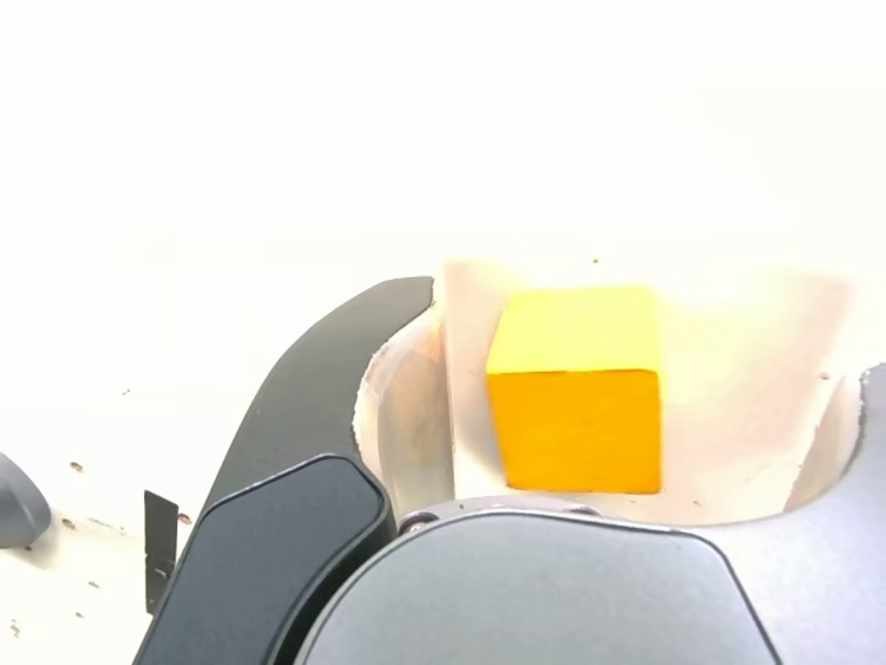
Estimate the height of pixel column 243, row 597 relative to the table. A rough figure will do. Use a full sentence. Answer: Measured up from the table, pixel column 243, row 597 is at 12 centimetres.
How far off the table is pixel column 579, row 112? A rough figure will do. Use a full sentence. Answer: Pixel column 579, row 112 is 0 centimetres above the table.
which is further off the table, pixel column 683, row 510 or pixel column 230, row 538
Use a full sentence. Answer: The one that's higher is pixel column 230, row 538.
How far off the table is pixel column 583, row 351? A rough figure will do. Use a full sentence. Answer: Measured up from the table, pixel column 583, row 351 is at 3 centimetres.
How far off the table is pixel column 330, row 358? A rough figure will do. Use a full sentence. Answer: Relative to the table, the height of pixel column 330, row 358 is 8 centimetres.
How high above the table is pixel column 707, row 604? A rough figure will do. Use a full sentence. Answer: Measured up from the table, pixel column 707, row 604 is at 11 centimetres.
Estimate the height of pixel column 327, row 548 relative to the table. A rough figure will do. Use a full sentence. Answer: Measured up from the table, pixel column 327, row 548 is at 11 centimetres.
